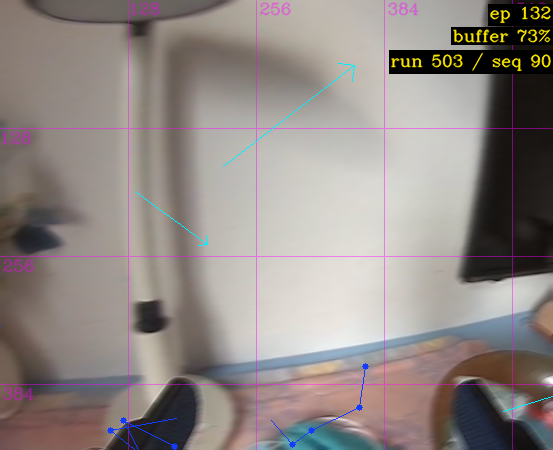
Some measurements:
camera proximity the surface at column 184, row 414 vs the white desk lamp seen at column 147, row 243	The surface at column 184, row 414
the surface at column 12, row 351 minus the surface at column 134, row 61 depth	9.9 centimetres
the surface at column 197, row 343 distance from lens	46.5 centimetres
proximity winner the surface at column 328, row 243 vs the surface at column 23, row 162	The surface at column 23, row 162
